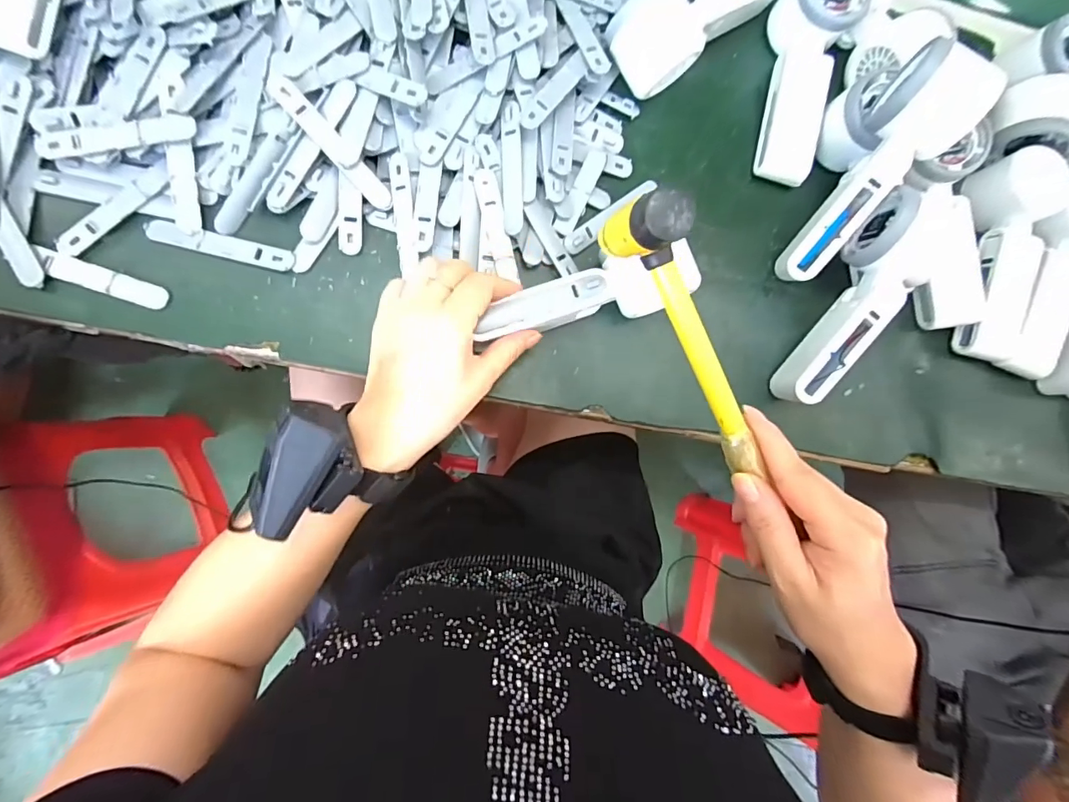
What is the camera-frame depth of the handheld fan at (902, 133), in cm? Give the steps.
Opposite edges: (774, 270), (994, 63)
Physical span across the view ~ 22.1 cm
Span in the image = sqrt((994 - 774)**2 + (270 - 63)**2) = 302 px
Focal length ~ 470 px
Depth = focal length * physical span / span in the image = 470 * 22.1 / 302 = 34.4 cm
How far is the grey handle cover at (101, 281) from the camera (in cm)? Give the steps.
Opposite edges: (40, 260), (169, 302)
Physical span across the view ~ 8.6 cm
Span in the image = sqrt((169 - 40)**2 + (302 - 260)**2) = 136 px
Depth = focal length * physical span / span in the image = 470 * 8.6 / 136 = 29.7 cm
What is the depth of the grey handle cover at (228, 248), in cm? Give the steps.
Opposite edges: (143, 227), (293, 263)
Physical span across the view ~ 10.4 cm
Span in the image = sqrt((293 - 143)**2 + (263 - 227)**2) = 154 px
Depth = focal length * physical span / span in the image = 470 * 10.4 / 154 = 31.7 cm
